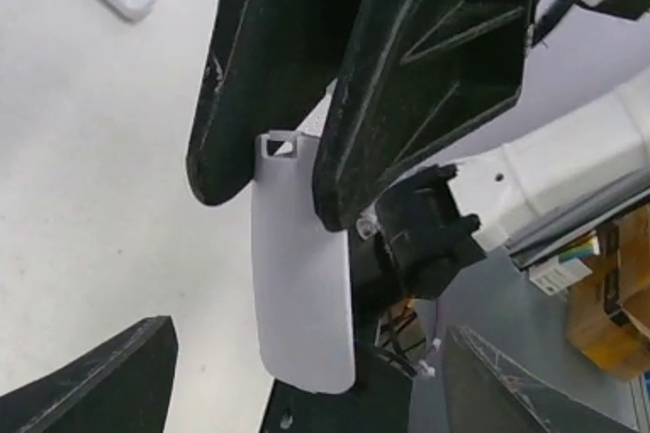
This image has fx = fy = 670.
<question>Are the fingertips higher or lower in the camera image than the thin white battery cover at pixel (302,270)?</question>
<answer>lower</answer>
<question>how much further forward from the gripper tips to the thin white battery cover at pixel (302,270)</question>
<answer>0.4 in</answer>
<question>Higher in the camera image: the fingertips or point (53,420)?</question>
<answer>the fingertips</answer>
